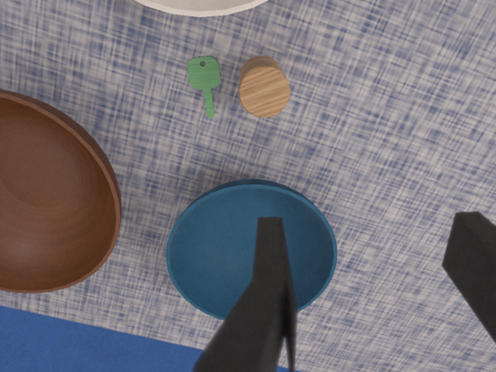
my fingertips and the key: how far apart? Answer: About 225 mm.
After going 300 mm forward, am I still short of the bowl located at x=229, y=239? Answer: no
left/right distance from the fingertips to the bowl located at x=52, y=198 Answer: That's 201 mm left.
What forward advance puts the fingertips level with the bowl located at x=52, y=198? Answer: 213 mm more.
What is the separation between the fingertips and the cylinder? Answer: Approximately 173 mm.
What's the distance to the spot at x=60, y=150 from the camera position? Answer: Maybe 321 mm.
